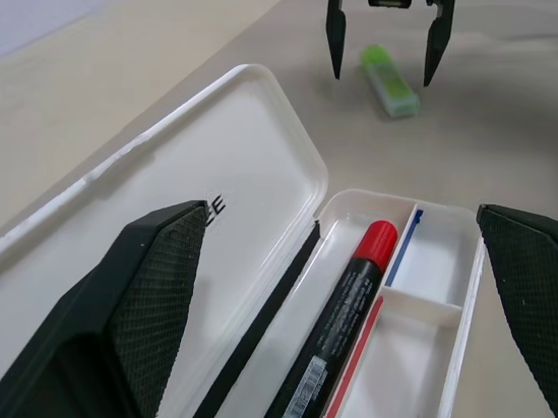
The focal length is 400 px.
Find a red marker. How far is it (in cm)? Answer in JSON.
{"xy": [301, 400], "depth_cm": 15.2}
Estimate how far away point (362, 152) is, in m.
0.288
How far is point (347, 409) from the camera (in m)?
0.160
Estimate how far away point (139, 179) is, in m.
0.152
